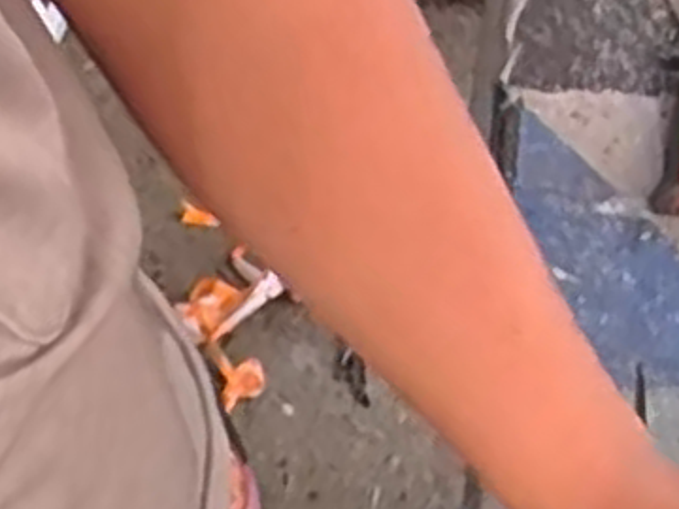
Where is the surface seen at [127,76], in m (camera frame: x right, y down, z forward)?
(-0.060, -0.051, 0.355)

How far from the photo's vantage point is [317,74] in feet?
1.102

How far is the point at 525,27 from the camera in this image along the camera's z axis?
663 millimetres

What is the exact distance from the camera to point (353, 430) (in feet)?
4.615

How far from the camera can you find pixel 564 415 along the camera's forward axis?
1.209 ft

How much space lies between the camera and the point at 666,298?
1.826ft

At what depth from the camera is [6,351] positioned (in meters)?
0.254

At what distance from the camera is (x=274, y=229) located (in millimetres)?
362

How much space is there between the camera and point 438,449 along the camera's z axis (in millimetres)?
1395

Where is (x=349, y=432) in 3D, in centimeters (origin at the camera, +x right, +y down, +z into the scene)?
(1.3, 20.6, 140.3)

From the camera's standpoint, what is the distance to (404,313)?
360mm

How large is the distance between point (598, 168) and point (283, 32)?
310mm

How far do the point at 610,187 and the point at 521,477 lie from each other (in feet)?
0.841

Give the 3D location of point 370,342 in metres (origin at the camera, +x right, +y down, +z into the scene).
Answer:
(0.010, 0.027, 0.369)

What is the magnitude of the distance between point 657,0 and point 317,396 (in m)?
0.841
